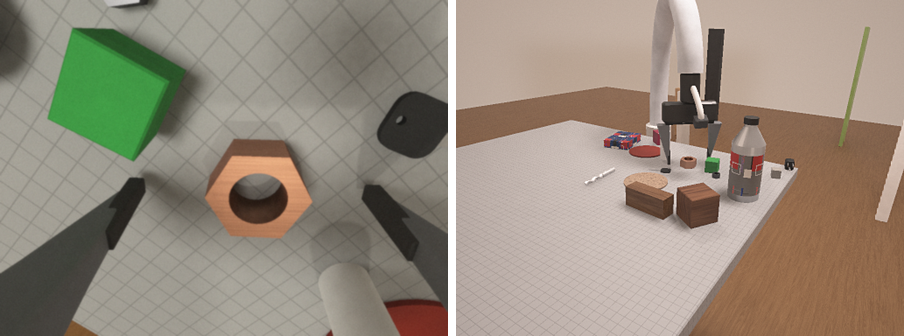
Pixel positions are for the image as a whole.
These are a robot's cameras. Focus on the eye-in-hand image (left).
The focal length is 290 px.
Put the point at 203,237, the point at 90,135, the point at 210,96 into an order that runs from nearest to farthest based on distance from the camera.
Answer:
1. the point at 90,135
2. the point at 210,96
3. the point at 203,237

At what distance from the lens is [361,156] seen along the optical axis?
0.429 ft

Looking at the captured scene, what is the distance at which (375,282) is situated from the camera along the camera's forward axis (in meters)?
0.162

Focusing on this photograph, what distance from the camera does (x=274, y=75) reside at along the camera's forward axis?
11.8 cm

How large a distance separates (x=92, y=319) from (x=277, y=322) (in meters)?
0.120

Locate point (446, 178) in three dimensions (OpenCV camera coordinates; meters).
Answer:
(0.102, 0.005, 0.133)

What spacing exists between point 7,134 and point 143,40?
8.1 cm

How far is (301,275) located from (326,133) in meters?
0.083

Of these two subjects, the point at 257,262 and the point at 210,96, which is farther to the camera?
the point at 257,262

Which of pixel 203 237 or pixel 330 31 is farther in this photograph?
pixel 203 237

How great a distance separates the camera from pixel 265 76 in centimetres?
11.9

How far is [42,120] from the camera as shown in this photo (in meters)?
0.133

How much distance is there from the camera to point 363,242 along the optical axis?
15.1 centimetres

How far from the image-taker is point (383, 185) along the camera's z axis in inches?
5.36

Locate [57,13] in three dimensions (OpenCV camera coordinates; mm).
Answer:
(-65, -60, 113)

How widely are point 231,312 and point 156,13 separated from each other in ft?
0.544

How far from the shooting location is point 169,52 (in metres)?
0.117
